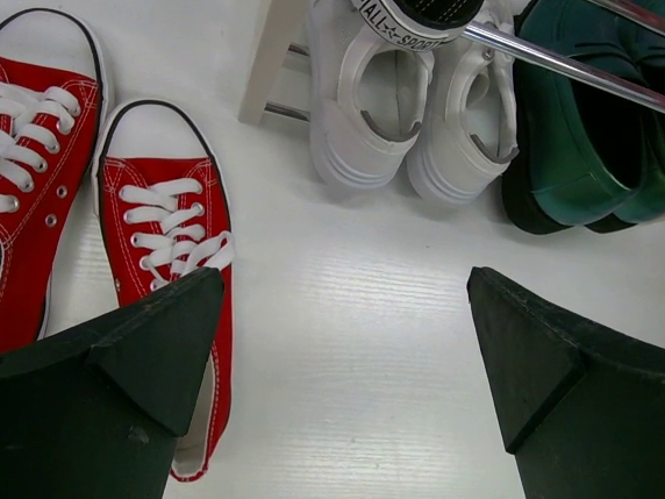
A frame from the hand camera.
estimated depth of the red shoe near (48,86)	292 millimeters
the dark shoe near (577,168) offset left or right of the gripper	right: 175 millimeters
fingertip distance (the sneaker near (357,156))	182 millimeters
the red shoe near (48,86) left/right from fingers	left: 197 millimeters
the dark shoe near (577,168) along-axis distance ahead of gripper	177 millimeters
